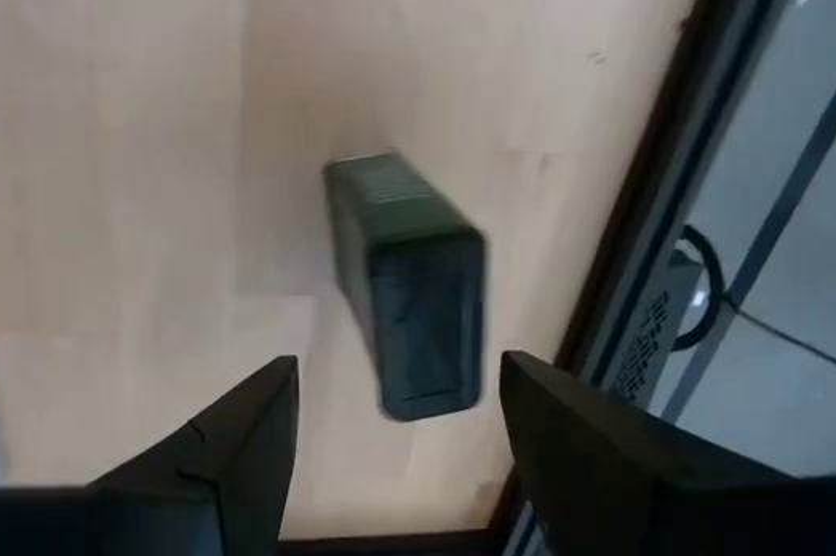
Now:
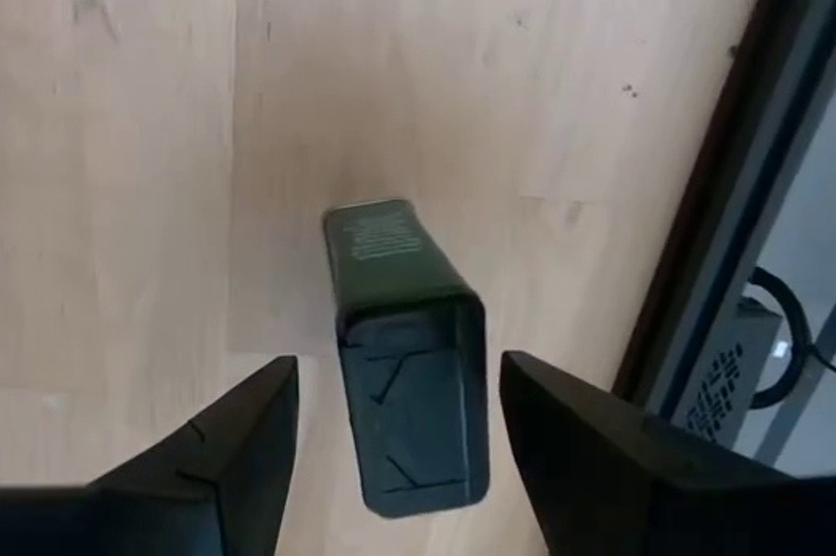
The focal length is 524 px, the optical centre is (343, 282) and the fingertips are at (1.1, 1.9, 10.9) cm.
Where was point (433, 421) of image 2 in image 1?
[441, 338]
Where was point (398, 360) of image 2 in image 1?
[416, 286]
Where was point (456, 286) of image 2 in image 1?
[465, 225]
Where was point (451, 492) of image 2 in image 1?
[449, 400]
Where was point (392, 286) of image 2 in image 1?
[409, 225]
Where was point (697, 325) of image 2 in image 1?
[637, 276]
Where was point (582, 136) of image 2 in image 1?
[555, 97]
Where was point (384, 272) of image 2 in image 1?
[401, 213]
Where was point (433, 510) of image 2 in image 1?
[436, 414]
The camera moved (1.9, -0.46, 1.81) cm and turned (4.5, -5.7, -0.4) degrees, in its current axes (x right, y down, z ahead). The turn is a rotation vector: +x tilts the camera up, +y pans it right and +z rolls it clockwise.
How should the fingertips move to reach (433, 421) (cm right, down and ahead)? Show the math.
Same point in image 1: (441, 338)
Lens distortion: small
With the camera's turn undone = (441, 338) rotated by (-4.5, 5.7, 0.4) degrees = (497, 383)
Parallax in x = 497 - 433 = 64 px
Pixels from centre = 497 - 343 = 154 px
Depth = (focal length * move right - pixels from centre * move ahead) / parallax = (524 * 1.9 - 154 * 1.81) / 64 = (995.6 - 278.74) / 64 = 716.86 / 64 = 11.2 cm
Right of the camera = (x - centre x) * depth / focal length = (433 - 343) * 11.2 / 524 = 1.9 cm
Down from the camera = (y - centre y) * depth / focal length = (421 - 282) * 11.2 / 524 = 3.0 cm
Offset = (right, down, depth) - fingertips = (1.9, 3.0, 11.2) - (1.1, 1.9, 10.9) = (0.8, 1.1, 0.3) cm
Would the fingertips close on that exact spot? maybe
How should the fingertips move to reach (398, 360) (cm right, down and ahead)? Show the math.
Same point in image 1: (416, 286)
Lens distortion: small
With the camera's turn undone = (416, 286) rotated by (-4.5, 5.7, 0.4) degrees = (470, 328)
Parallax in x = 470 - 398 = 72 px
Pixels from centre = 470 - 343 = 127 px
Depth = (focal length * move right - pixels from centre * move ahead) / parallax = (524 * 1.9 - 127 * 1.81) / 72 = (995.6 - 229.87) / 72 = 765.73 / 72 = 10.6 cm
Right of the camera = (x - centre x) * depth / focal length = (398 - 343) * 10.6 / 524 = 1.1 cm
Down from the camera = (y - centre y) * depth / focal length = (360 - 282) * 10.6 / 524 = 1.6 cm
Offset = (right, down, depth) - fingertips = (1.1, 1.6, 10.6) - (1.1, 1.9, 10.9) = (0.0, -0.3, -0.3) cm
Would the fingertips close on that exact spot? yes
